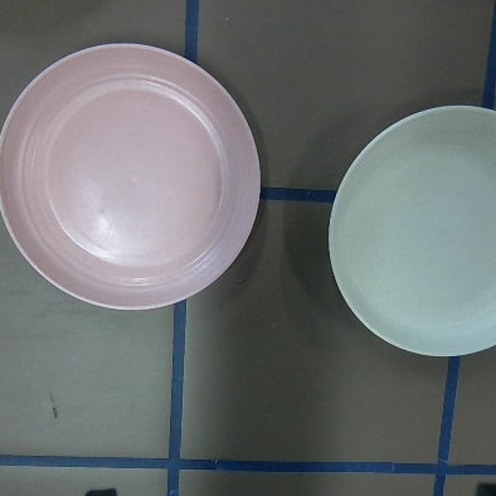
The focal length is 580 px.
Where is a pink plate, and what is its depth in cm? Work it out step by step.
Location: (127, 175)
Edge pixels: (127, 44), (127, 309)
Apparent span = 309 - 44 = 265 px
Actual span ~ 20.5 cm
Depth = focal length * actual span / apparent span = 580 * 20.5 / 265 = 44.9 cm
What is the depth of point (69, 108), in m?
0.456
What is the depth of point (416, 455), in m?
0.532
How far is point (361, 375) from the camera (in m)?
0.516
